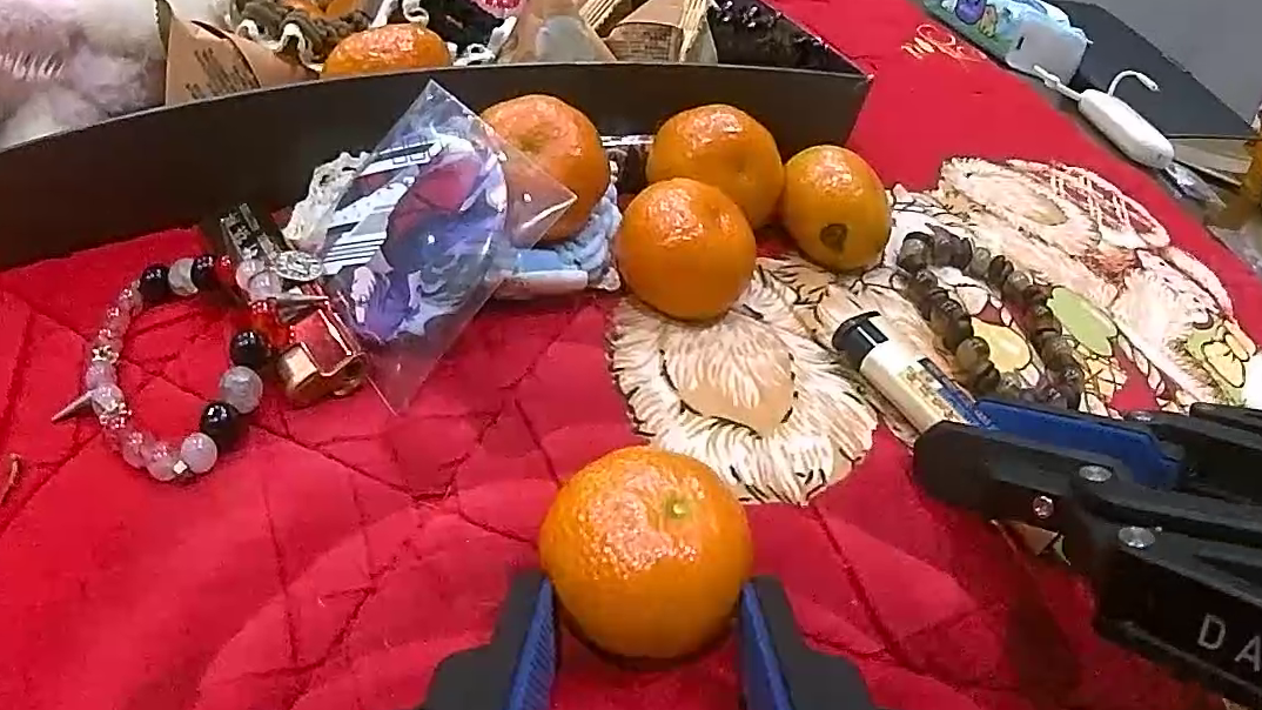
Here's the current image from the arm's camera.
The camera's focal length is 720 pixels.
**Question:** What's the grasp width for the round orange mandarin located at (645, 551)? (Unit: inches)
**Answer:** 1.4

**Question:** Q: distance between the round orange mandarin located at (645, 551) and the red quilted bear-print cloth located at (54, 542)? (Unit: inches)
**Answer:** 4.8

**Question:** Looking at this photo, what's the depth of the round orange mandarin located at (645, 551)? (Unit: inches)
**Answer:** 4.5

